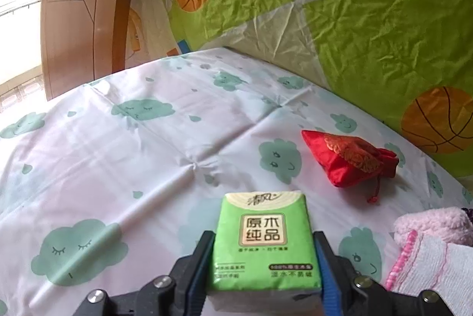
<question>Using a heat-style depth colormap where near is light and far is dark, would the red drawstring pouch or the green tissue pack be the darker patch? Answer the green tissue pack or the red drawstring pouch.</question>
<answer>The red drawstring pouch</answer>
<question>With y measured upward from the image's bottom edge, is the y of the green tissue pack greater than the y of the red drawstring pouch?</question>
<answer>No</answer>
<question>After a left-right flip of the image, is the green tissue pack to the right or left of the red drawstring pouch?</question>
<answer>Right</answer>
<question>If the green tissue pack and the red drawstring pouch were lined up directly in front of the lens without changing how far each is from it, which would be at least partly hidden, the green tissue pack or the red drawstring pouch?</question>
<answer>The red drawstring pouch</answer>
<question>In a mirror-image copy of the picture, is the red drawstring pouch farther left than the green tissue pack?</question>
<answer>Yes</answer>
